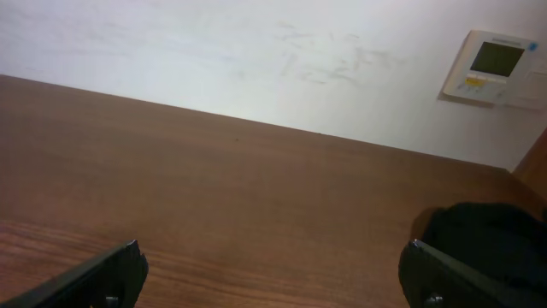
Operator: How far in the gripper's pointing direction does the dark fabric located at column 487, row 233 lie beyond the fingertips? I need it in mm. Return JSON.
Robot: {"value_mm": 194}
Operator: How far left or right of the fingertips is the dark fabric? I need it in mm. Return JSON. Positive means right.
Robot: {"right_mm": 263}
